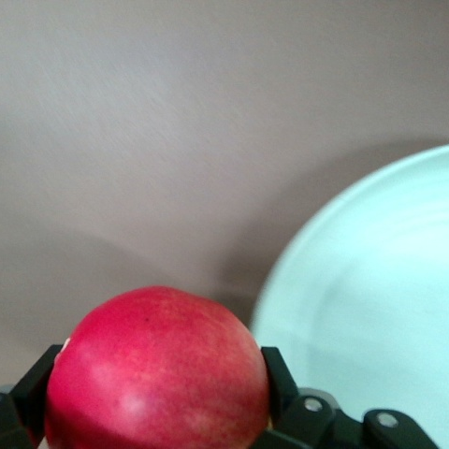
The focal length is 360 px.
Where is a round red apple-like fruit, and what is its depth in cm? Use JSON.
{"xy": [161, 369], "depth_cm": 10.8}
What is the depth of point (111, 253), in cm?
20.5
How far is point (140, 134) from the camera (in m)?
0.197
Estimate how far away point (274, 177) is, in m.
0.193
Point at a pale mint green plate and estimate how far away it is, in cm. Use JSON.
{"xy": [372, 308], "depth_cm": 18.9}
